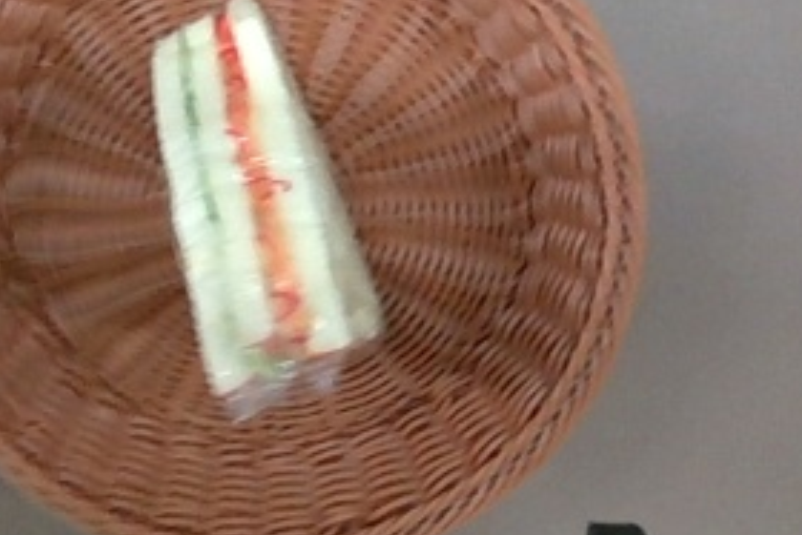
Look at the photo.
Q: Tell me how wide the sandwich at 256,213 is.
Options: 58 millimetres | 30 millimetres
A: 58 millimetres
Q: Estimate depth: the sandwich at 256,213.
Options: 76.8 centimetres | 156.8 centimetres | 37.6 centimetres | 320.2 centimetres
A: 37.6 centimetres
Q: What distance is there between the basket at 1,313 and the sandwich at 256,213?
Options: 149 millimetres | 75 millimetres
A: 149 millimetres
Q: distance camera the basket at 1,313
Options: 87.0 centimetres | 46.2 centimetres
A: 46.2 centimetres
